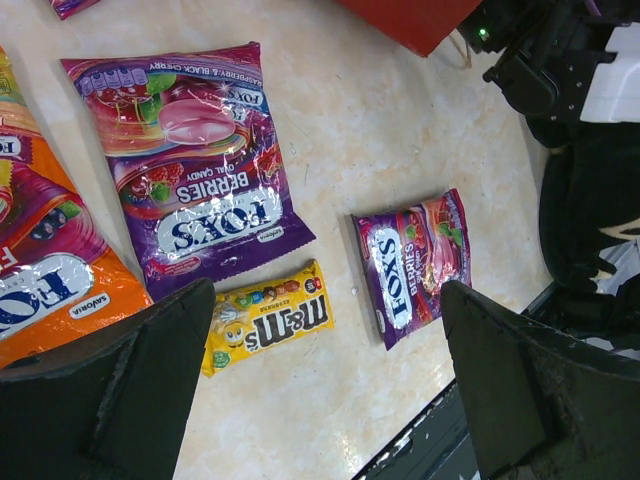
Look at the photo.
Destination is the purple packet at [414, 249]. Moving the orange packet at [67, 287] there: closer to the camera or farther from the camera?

farther

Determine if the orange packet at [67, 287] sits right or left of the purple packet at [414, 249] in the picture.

left

